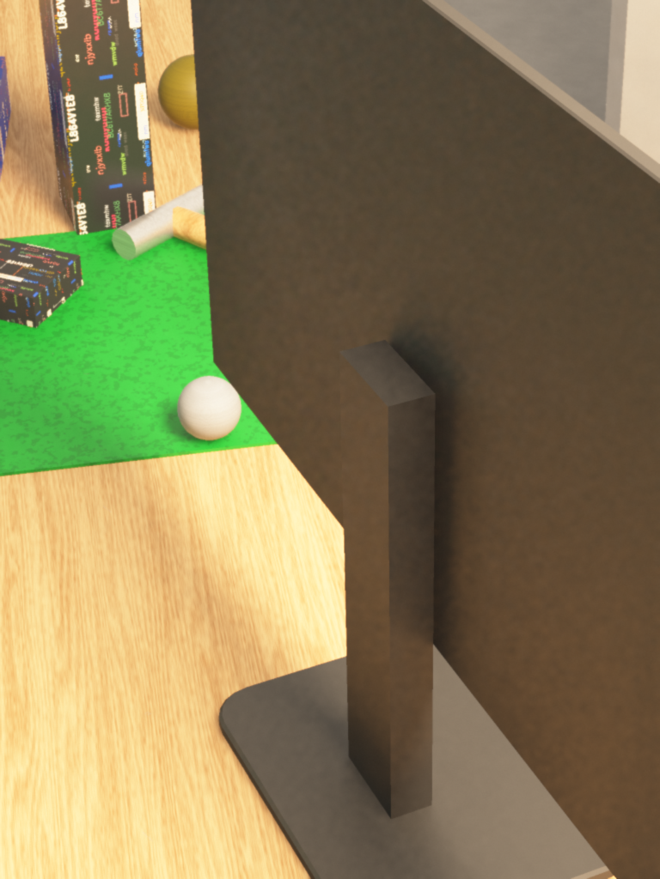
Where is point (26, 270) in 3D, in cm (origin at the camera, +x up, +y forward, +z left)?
(13.0, 160.3, 23.4)

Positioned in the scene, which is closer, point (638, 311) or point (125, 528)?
point (638, 311)

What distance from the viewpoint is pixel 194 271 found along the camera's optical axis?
1.652 m

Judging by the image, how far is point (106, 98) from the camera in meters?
1.647

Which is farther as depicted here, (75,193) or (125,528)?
(75,193)

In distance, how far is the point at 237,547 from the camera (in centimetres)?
135.6

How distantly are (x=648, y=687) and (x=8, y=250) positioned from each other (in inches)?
35.23

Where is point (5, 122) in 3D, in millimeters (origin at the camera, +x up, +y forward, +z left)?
(283, 1854, 289)

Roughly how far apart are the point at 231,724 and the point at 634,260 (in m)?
0.508

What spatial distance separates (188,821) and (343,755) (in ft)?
0.313

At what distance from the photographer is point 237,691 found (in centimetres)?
122.4

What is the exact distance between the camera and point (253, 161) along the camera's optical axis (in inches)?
45.26

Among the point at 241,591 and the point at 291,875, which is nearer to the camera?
the point at 291,875

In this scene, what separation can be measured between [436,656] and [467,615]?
0.222m

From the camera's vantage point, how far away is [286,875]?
43.89 inches

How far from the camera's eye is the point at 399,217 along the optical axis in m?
0.980

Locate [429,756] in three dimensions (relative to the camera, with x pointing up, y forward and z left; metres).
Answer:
(-0.171, 1.121, -0.054)

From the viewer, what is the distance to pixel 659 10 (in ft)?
10.181

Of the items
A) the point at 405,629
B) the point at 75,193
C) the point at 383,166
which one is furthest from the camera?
the point at 75,193

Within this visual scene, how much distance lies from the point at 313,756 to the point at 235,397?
0.341 metres

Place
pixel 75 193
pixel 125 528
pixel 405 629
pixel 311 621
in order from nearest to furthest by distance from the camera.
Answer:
pixel 405 629 → pixel 311 621 → pixel 125 528 → pixel 75 193

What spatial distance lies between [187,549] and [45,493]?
120mm

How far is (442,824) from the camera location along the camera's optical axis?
1.130 m
